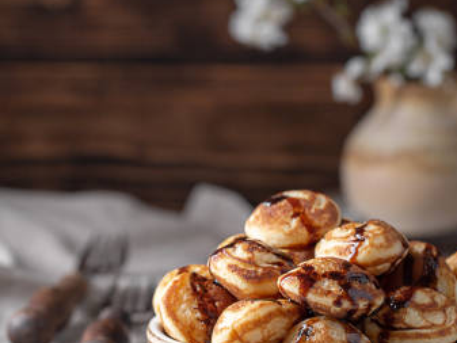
<question>What's the camera depth reading for the cream colored jug in centimetres? Tell me briefly.</question>
<answer>About 103.2 centimetres.</answer>
<question>Checking: how far is the mini pancake near x=332, y=288 from my camera right now in centimetres? Tell me briefly.</question>
<answer>Roughly 63.7 centimetres from the viewpoint.</answer>
<question>What depth would a depth sensor at the camera report for pixel x=103, y=133 in centimetres? Tell me briefly.</question>
<answer>Roughly 125.6 centimetres.</answer>
<question>The vintage fork near x=64, y=294 vs the stack of mini pancakes: is the first one farther from the camera? True or false?</question>
<answer>true</answer>
